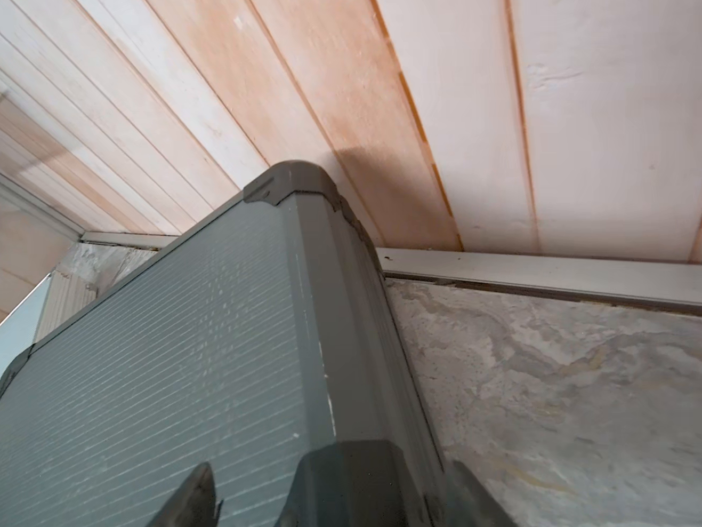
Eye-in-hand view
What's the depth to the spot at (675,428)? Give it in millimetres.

Somewhere near 150 mm.

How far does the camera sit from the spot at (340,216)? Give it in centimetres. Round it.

The spot at (340,216) sits about 21 cm away.

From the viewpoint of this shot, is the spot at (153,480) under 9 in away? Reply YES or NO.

YES

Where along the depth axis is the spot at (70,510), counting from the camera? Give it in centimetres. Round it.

I'd estimate 16 cm.

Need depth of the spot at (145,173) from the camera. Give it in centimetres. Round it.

Roughly 43 cm.

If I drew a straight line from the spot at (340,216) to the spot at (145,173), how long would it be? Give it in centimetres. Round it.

Just about 34 cm.

